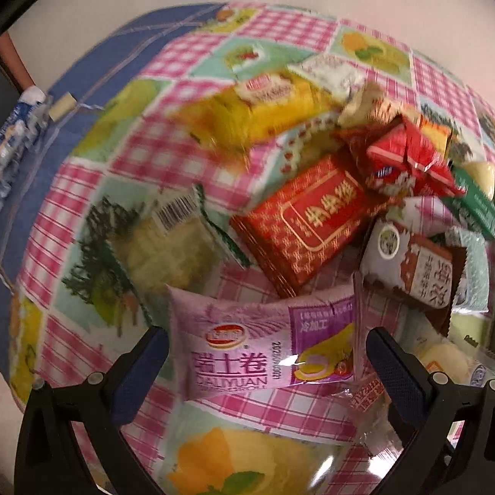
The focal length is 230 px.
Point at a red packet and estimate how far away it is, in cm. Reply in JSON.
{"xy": [297, 229], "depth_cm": 13.2}
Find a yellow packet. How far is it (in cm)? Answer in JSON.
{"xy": [261, 107], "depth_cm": 11.4}
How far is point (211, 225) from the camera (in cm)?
12.3
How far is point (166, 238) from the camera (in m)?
0.12
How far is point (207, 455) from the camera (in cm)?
11.3
